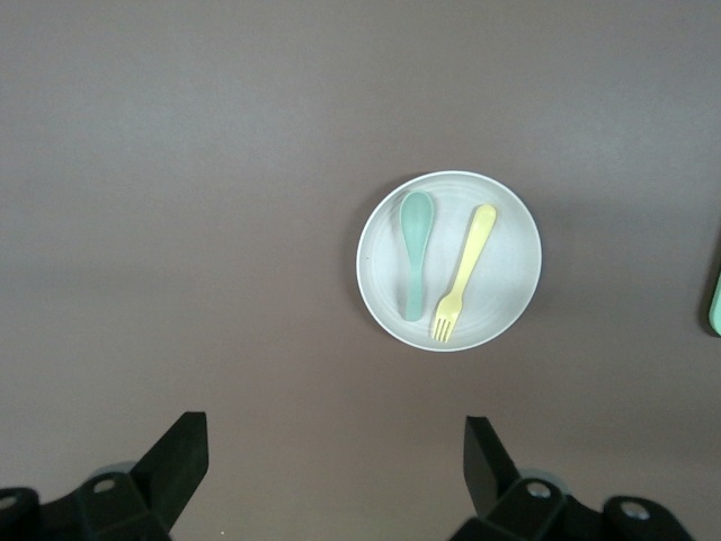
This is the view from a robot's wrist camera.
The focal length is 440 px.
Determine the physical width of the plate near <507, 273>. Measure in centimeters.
About 19.9 cm, judging by the image.

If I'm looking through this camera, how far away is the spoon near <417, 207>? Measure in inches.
The spoon near <417, 207> sits about 18.1 in away.

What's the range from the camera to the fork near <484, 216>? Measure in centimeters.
47.1 cm.

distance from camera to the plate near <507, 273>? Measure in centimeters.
Looks like 49.2 cm.

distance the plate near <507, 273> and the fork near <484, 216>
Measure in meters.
About 0.072 m, straight-line.

